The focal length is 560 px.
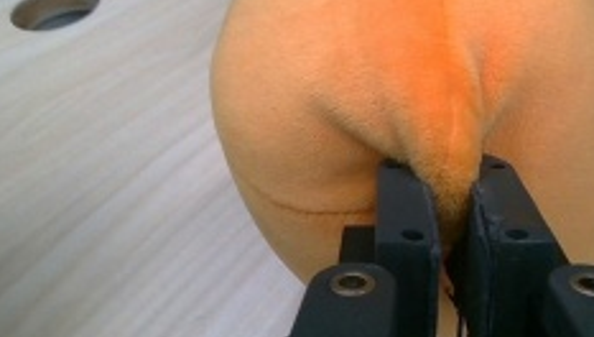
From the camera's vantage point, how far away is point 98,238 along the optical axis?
231 millimetres

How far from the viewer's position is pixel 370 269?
2.87 inches

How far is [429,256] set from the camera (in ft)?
0.249

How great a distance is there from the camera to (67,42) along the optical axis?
327mm

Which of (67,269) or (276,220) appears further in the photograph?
(67,269)

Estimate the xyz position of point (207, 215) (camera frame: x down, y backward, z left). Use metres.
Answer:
(0.019, -0.231, 0.034)

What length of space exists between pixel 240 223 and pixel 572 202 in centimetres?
14.1

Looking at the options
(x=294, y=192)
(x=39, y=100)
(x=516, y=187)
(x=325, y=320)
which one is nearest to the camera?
(x=325, y=320)

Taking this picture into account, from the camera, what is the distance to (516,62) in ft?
0.299

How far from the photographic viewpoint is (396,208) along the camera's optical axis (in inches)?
3.36

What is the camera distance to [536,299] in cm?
7.0

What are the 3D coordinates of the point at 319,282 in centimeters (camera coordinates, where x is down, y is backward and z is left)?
(1.5, -7.2, -0.3)

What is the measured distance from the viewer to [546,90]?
0.094 meters

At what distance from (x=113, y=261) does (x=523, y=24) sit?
18.0 centimetres

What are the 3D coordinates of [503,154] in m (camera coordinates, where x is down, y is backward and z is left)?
(-0.003, -0.101, -0.040)

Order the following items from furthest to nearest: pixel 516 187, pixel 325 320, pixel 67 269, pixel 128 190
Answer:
pixel 128 190
pixel 67 269
pixel 516 187
pixel 325 320

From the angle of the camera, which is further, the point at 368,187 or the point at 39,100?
the point at 39,100

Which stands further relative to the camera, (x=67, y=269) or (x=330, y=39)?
(x=67, y=269)

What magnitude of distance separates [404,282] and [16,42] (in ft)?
1.046

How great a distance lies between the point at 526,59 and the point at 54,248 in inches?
7.78

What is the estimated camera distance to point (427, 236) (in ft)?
0.254
